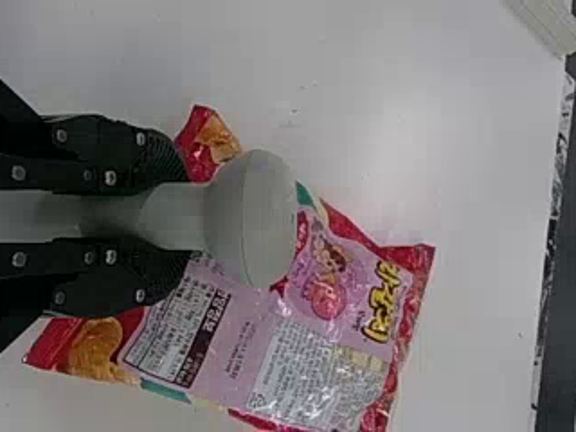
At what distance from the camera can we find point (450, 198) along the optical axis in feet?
1.338

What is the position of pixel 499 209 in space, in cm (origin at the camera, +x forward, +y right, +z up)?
(44.6, 25.0, 0.7)

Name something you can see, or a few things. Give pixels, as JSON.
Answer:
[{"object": "scanner", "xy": [256, 216]}]

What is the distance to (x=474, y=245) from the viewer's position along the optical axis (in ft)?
1.371

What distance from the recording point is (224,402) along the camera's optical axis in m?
0.228

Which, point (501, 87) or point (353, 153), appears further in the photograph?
point (501, 87)

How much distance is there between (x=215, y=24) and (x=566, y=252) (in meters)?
2.165

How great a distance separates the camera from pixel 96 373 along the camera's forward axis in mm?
212

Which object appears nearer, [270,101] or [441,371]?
[270,101]

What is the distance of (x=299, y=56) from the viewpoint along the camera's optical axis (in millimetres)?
333

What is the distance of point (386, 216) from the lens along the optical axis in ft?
1.187

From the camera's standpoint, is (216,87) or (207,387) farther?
(216,87)

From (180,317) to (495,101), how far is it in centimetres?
44.5

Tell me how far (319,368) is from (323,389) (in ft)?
0.049

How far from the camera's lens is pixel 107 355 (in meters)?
0.212

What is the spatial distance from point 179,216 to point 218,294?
68 mm

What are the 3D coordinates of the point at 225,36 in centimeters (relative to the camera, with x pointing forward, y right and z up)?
(30.2, -4.7, 13.8)

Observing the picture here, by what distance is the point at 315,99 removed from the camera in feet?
1.102
